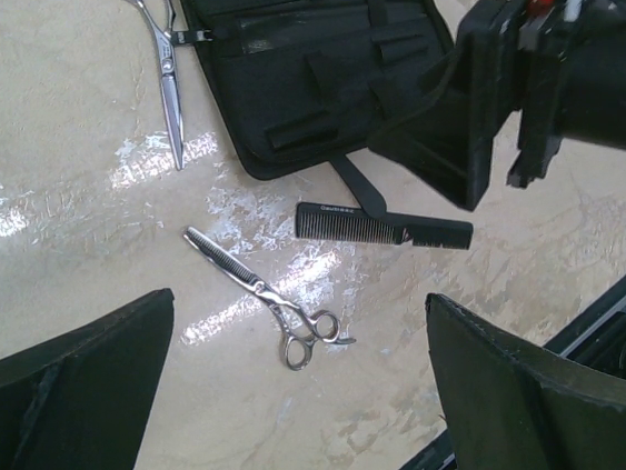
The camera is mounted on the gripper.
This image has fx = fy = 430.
(1) What is the depth value of pixel (454,179)? [m]
Solution: Roughly 0.229 meters
(2) Out of pixel (318,91) and pixel (15,180), which one is the farther away?
Solution: Pixel (318,91)
(3) Which is the more faraway one, pixel (209,31) or pixel (608,107)?
Solution: Pixel (209,31)
(4) What's the range from the camera to pixel (424,370)? [m]
Solution: Roughly 0.405 meters
(5) does pixel (302,386) exceed 0.2 meters in distance from the camera
Solution: Yes
(6) dist pixel (454,179) to pixel (15,180)? [m]
Solution: Roughly 0.265 meters
